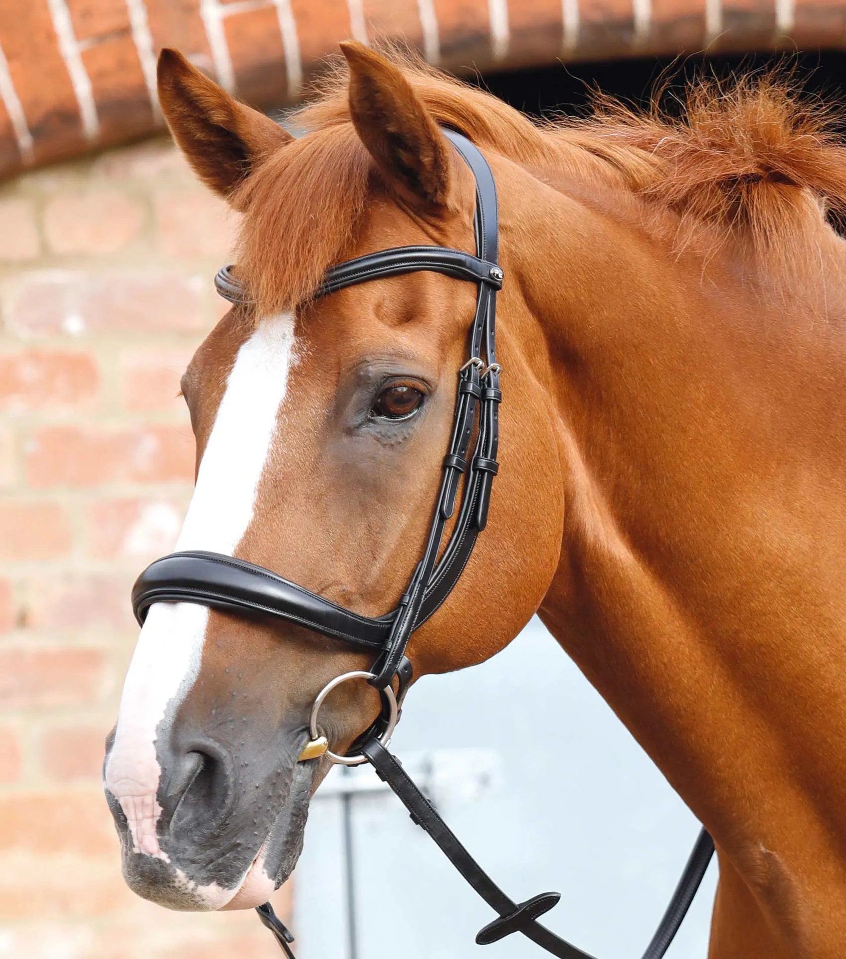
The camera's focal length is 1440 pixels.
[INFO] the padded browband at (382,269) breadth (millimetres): 18
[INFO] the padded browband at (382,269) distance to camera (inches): 39.5
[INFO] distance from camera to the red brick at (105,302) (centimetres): 168.4
